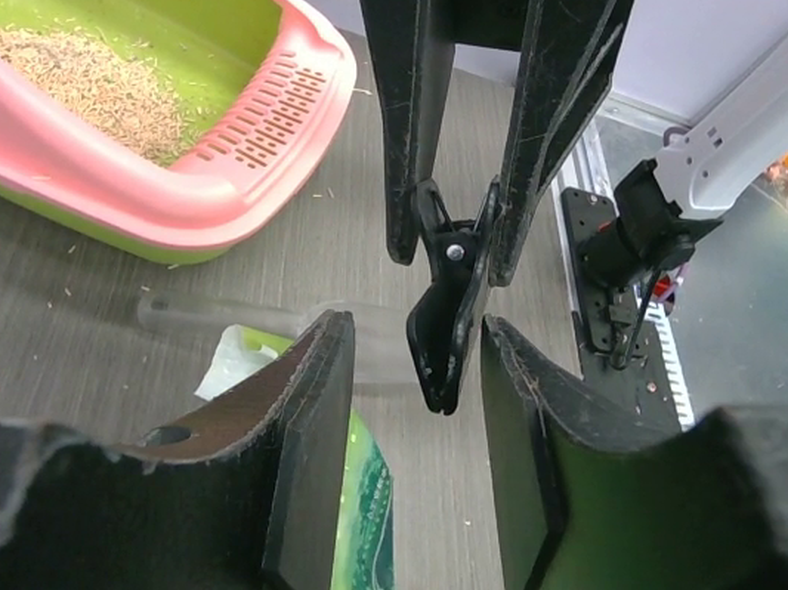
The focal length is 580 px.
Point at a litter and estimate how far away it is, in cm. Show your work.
Position in the image: (90, 80)
Edges: (22, 28), (180, 138)
Apparent size = √((180 − 22)² + (138 − 28)²) = 193 px
Physical size ≈ 15.8 cm
Depth = focal length × physical size / apparent size = 580 × 15.8 / 193 = 47.5 cm
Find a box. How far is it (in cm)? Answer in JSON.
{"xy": [289, 117], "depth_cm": 43.7}
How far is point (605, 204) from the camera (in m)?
0.676
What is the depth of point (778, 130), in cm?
41.3
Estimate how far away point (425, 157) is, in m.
0.158
